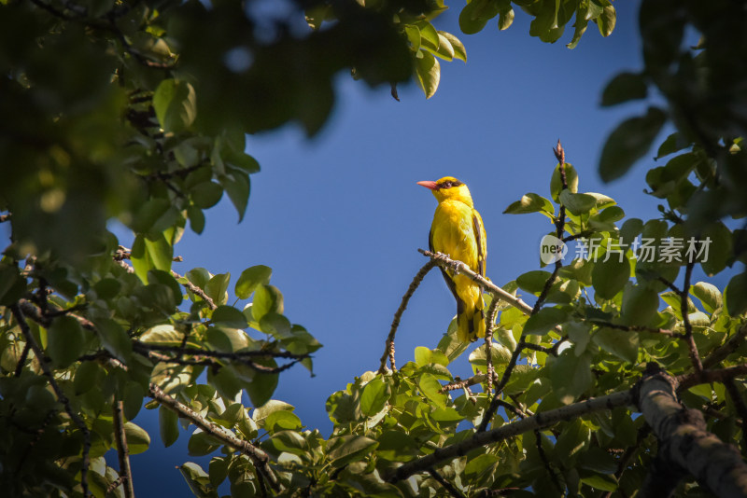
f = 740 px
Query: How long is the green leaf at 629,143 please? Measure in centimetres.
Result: Physically, the green leaf at 629,143 is about 7.5 cm in length.
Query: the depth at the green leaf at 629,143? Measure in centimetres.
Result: As far as I can tell, the green leaf at 629,143 is 62.2 cm from the camera.
